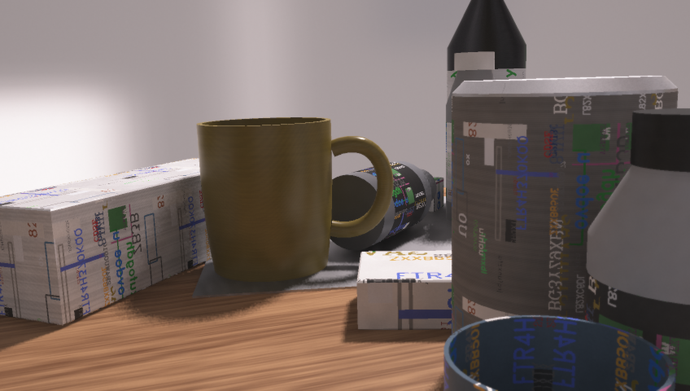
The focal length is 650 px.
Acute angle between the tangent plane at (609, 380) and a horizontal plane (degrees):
90
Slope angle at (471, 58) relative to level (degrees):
90
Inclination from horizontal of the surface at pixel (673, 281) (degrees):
90
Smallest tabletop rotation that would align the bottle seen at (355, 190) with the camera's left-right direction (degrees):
59
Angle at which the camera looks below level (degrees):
10
